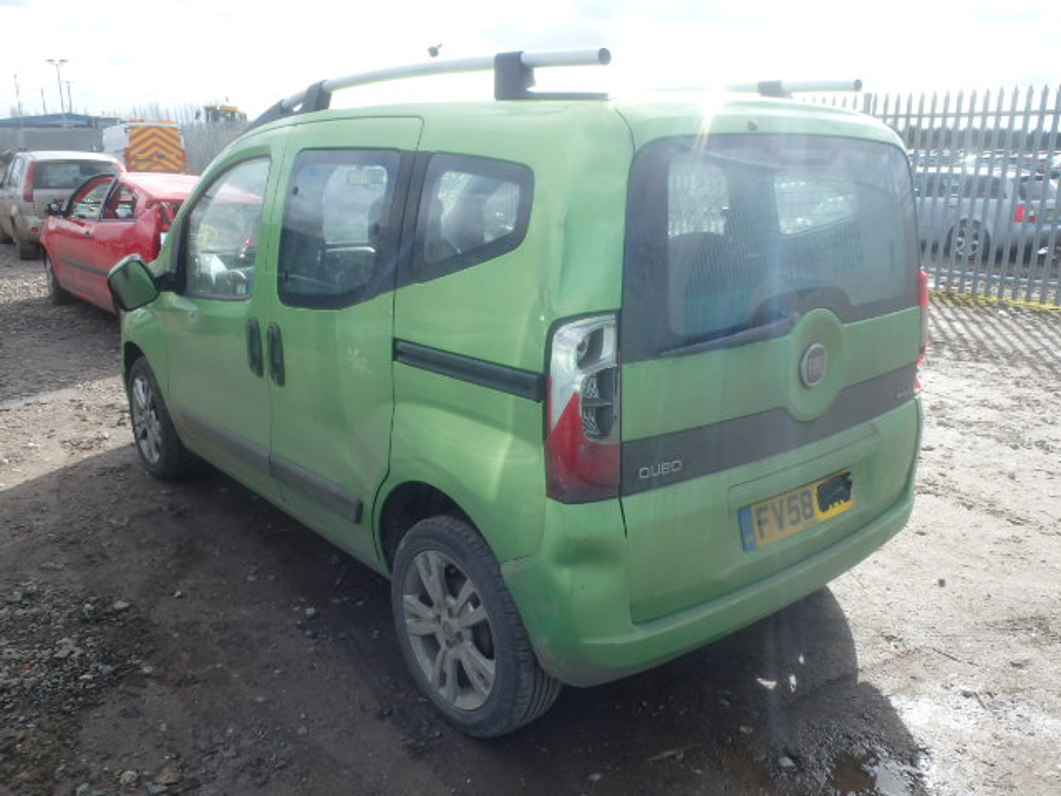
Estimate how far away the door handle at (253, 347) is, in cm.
287.3
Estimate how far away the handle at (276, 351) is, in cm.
275.0
